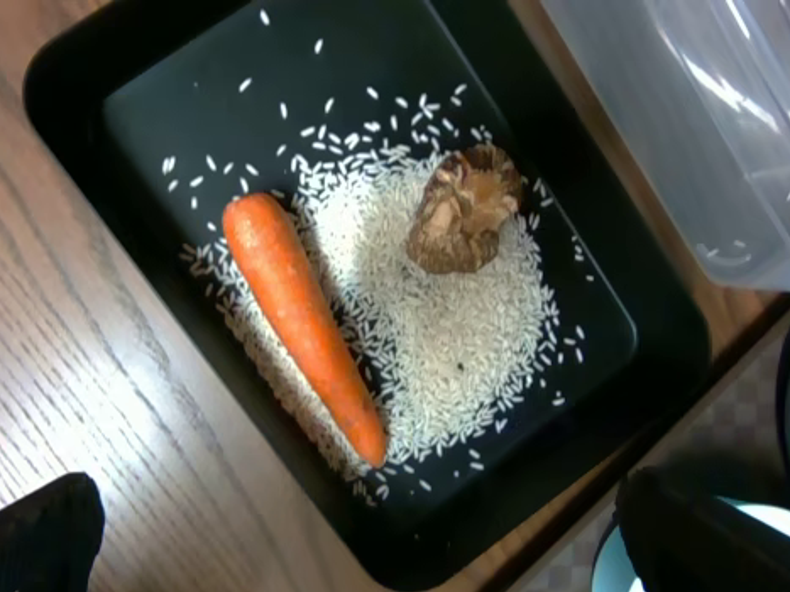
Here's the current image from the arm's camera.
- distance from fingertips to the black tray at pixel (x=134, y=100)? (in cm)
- 22.1 centimeters
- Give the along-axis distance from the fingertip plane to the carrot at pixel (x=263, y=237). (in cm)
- 14.4 centimeters
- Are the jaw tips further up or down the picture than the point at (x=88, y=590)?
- up
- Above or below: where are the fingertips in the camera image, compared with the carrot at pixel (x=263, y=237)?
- below
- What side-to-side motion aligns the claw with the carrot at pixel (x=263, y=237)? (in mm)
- left by 40 millimeters
